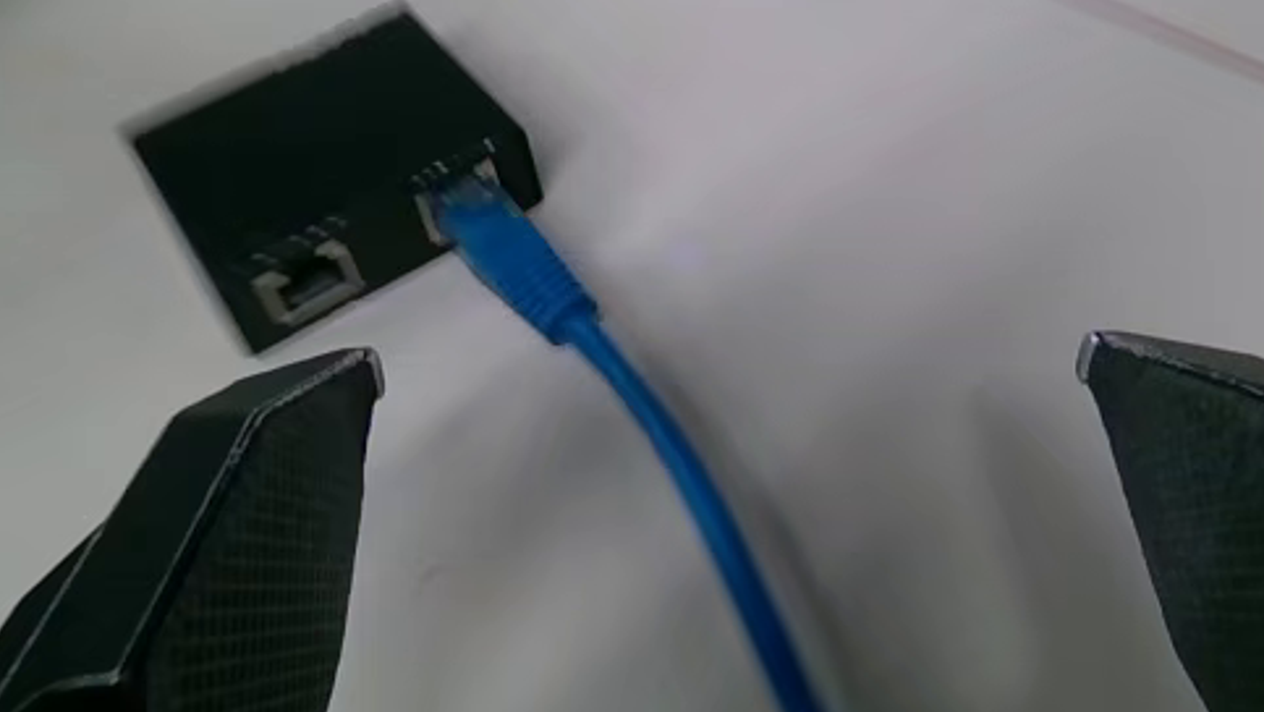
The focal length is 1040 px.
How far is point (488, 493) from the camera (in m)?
0.137
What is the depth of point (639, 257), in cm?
16.3
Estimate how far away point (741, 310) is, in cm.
15.4
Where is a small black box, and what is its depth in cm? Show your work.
Location: (291, 171)
Opposite edges: (188, 243), (481, 86)
Size in the image = sqrt((481 - 188)**2 + (243 - 86)**2) = 332 px
Physical size ~ 5.1 cm
Depth = focal length * physical size / size in the image = 1040 * 5.1 / 332 = 16.0 cm
